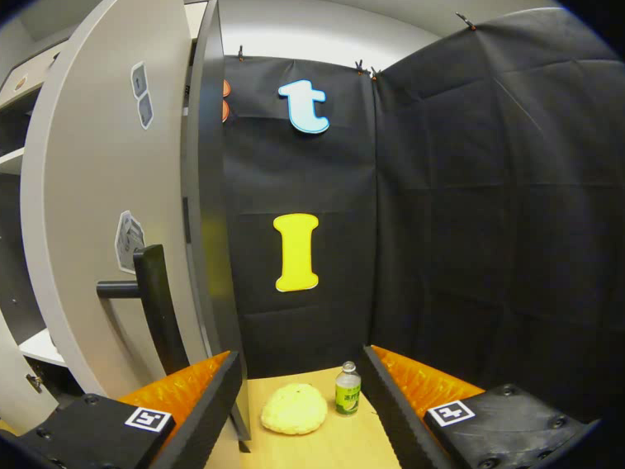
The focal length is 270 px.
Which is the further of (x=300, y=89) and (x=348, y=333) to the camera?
(x=348, y=333)

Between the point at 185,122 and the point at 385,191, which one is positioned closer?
the point at 185,122

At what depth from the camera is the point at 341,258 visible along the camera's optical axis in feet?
3.585

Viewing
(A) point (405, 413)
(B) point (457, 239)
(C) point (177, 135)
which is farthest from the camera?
(B) point (457, 239)

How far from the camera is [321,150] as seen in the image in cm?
101.4

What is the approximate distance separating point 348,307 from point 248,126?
940 mm

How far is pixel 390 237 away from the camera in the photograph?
1.048m

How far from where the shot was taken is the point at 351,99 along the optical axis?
1047 millimetres

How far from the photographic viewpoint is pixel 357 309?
3.766 ft

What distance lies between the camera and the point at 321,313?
1.080 m

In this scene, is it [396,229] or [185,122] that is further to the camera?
[396,229]

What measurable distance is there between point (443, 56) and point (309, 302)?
1.175 meters

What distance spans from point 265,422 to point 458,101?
1167 mm

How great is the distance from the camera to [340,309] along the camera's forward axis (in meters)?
1.113

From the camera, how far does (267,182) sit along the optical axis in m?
0.946

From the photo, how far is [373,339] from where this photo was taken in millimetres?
1162

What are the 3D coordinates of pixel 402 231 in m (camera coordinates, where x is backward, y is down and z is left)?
(-0.981, -0.012, -0.347)

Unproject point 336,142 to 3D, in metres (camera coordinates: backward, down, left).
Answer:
(-1.032, -0.429, -0.103)

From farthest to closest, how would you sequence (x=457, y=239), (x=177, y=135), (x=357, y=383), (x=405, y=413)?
(x=457, y=239) > (x=357, y=383) > (x=177, y=135) > (x=405, y=413)

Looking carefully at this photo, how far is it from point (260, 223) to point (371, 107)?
784 millimetres

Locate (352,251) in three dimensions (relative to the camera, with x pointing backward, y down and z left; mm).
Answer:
(-1108, 81, -168)

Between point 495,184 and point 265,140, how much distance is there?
793mm

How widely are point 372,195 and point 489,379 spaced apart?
3.039 feet
